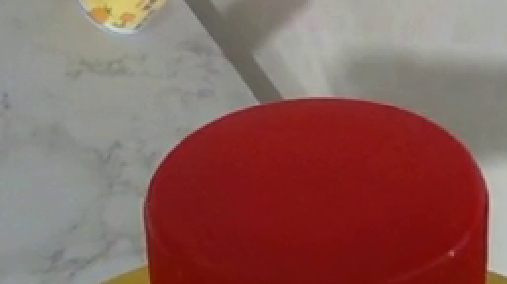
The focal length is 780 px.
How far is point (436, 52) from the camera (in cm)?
74.3
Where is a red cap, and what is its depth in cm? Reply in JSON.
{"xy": [318, 225], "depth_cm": 6.7}
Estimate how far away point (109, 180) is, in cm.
56.6
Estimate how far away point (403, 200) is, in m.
0.07
